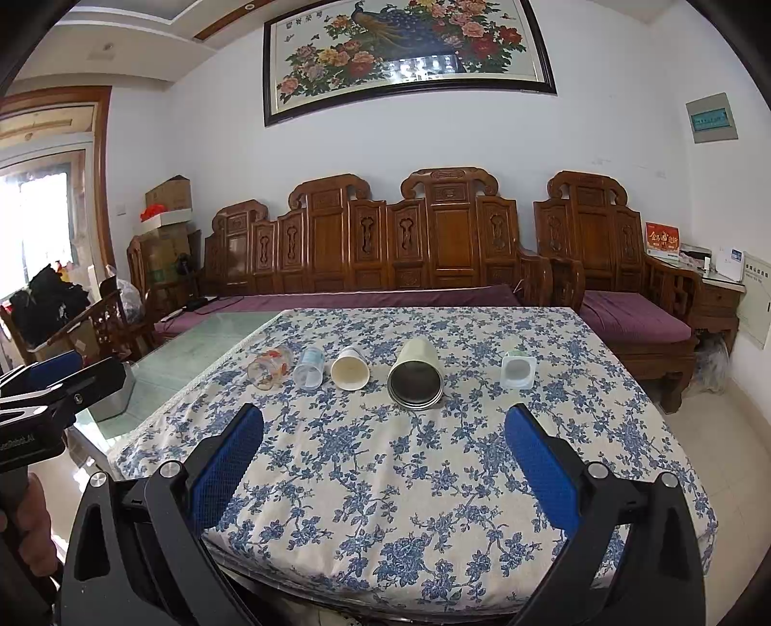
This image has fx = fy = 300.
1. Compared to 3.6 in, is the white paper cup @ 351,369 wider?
No
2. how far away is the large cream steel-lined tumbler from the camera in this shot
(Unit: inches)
19.0 in
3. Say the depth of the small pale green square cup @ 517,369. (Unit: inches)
19.2 in
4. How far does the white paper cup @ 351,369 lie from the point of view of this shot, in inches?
21.3 in
